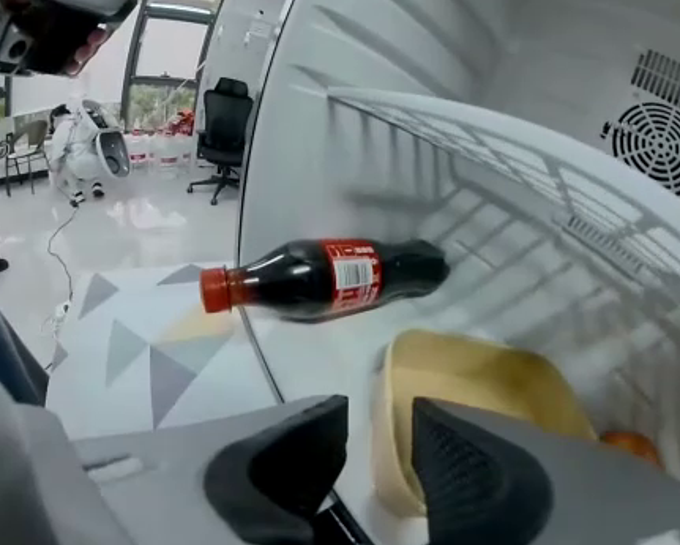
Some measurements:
camera range to the cola bottle located at (322,275)	0.178 m.
extra camera distance the spot at (201,106) compared to the spot at (317,242)	2.139 m.
the spot at (275,202) z-depth	0.176 m.
